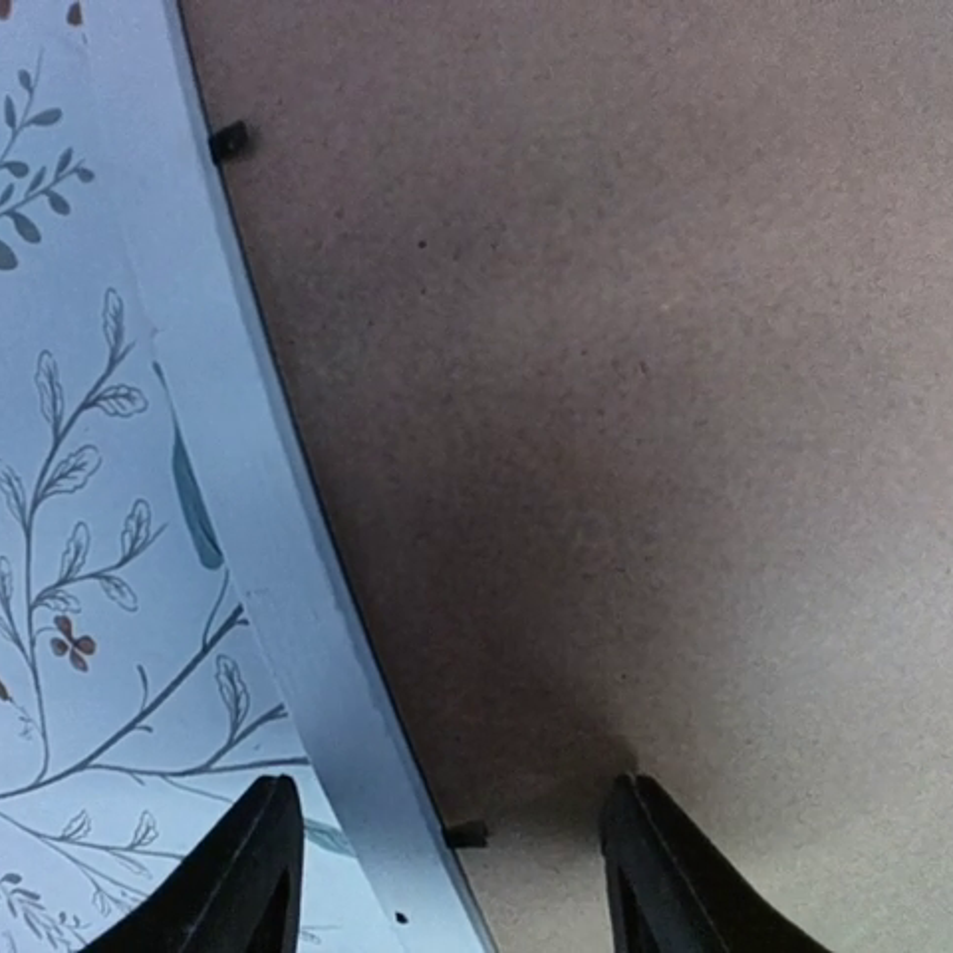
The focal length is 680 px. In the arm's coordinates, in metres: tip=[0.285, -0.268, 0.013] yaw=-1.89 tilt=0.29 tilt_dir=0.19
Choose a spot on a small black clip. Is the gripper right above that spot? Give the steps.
Small black clip: at (231, 139)
Spot straight below the gripper: (460, 787)
Offset right in the image ≈ -0.034 m
Offset up in the image ≈ 0.098 m
Image right, in the arm's axes = (cos(yaw), sin(yaw)) = (cos(-1.89), sin(-1.89)) = (-0.314, -0.949)
Image up, in the arm's axes = (-sin(yaw), cos(yaw)) = (0.949, -0.314)
Move = offset right × image right + offset up × image up = -0.034 × (-0.314, -0.949) + 0.098 × (0.949, -0.314) = (0.104, 0.001) m
Goal = tip + move = (0.285, -0.268) + (0.104, 0.001) = (0.389, -0.267) m
Distance to move = √(0.104² + 0.001²) = 0.104 m
Lined up (within 0.02 m)? 0.104 ≥ 0.02, so no
